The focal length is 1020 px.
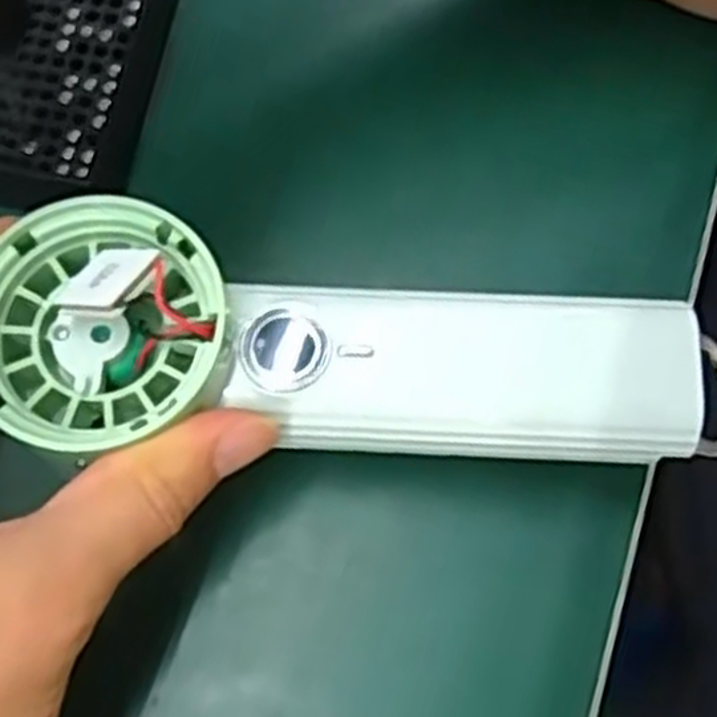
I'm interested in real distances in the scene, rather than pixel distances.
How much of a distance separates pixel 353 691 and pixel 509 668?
1.63 inches

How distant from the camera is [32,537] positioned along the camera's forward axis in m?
0.208

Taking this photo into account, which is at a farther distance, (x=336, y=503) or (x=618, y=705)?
(x=618, y=705)

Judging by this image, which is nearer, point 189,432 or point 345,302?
point 189,432

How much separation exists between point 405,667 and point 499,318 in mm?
95

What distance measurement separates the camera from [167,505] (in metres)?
0.224

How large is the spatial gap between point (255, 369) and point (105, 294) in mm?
40

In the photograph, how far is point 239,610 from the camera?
269 mm

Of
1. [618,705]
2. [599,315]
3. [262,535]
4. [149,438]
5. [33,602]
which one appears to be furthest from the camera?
[618,705]

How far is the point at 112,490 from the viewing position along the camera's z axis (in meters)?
0.218

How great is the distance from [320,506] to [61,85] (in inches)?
5.86

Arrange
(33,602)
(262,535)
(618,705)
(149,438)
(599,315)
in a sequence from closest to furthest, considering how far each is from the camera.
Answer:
(33,602)
(149,438)
(599,315)
(262,535)
(618,705)

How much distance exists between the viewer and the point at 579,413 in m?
0.243

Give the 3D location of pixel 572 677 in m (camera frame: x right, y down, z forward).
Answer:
(0.057, 0.084, 0.271)

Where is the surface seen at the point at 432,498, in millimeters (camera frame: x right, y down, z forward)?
(20, 39, 281)

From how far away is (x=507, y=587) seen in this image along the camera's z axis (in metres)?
0.277

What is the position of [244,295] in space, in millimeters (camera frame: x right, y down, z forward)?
(-28, -16, 253)

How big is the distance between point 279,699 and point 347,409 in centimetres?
8.0

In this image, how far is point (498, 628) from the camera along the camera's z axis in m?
0.273

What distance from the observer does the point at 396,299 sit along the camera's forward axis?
0.253 m

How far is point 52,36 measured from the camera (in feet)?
1.020

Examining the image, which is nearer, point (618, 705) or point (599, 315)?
point (599, 315)

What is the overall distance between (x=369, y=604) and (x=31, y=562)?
101 mm
